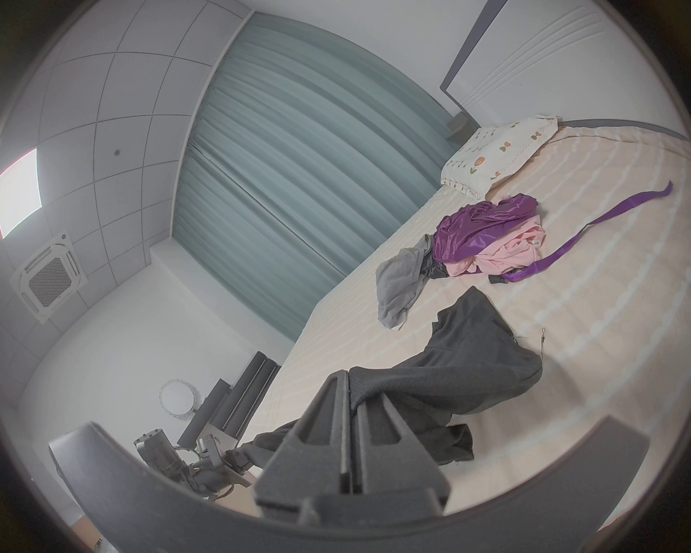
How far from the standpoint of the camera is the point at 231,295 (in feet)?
8.69

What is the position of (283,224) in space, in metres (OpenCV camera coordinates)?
(-0.629, -0.537, 1.830)

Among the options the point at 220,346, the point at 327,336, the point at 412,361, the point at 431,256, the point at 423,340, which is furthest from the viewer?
the point at 220,346

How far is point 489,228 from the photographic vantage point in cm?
33.1

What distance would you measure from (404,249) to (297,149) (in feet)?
4.76

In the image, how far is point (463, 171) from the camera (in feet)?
2.05

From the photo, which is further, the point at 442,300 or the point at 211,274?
the point at 211,274

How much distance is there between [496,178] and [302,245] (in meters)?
1.72

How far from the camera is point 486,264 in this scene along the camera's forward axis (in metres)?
0.34

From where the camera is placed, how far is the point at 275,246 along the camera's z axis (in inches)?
78.48

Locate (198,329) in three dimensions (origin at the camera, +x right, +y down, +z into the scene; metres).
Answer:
(-2.227, 0.799, 2.337)

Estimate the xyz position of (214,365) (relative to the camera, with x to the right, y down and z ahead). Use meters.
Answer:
(-1.900, 1.286, 2.215)

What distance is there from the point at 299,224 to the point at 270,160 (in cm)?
68.6

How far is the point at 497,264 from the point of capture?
1.034 feet

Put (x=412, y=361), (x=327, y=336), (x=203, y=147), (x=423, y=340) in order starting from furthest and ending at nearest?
(x=203, y=147), (x=327, y=336), (x=423, y=340), (x=412, y=361)

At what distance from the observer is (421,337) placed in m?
0.41

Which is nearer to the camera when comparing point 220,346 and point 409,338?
point 409,338

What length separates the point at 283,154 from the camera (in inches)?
57.36

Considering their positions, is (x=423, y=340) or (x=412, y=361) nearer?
(x=412, y=361)

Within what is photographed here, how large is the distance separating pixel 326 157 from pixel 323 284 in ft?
4.26

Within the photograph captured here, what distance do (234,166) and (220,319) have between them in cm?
203.9

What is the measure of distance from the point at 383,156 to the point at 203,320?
321.5cm

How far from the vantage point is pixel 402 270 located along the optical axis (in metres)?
0.54
